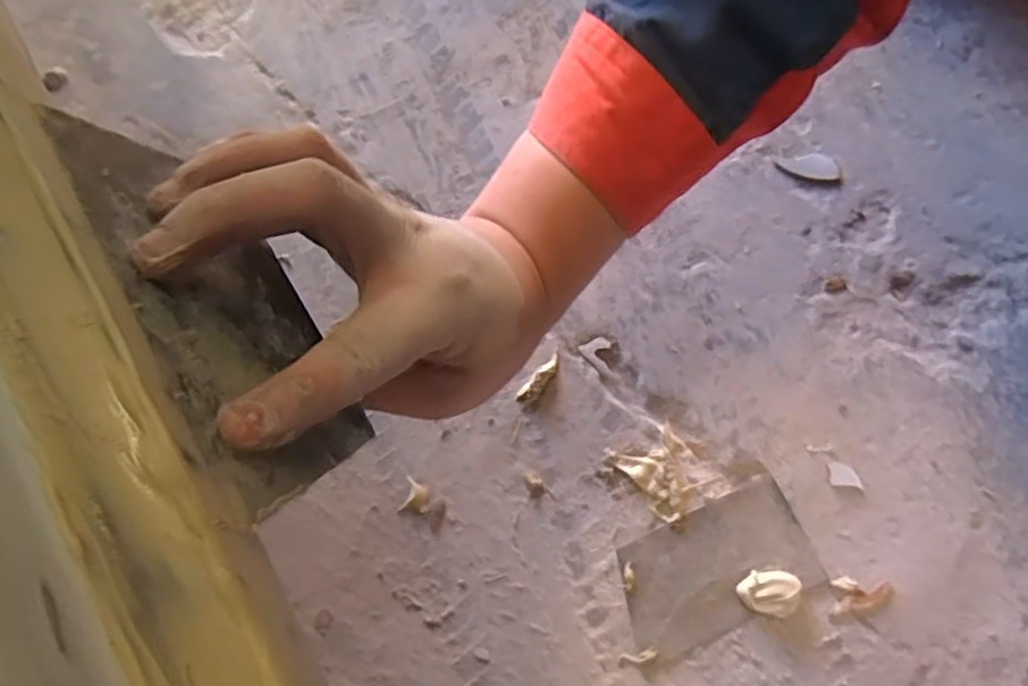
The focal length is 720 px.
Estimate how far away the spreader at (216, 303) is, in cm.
21.5
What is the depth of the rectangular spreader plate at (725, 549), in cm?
45.5
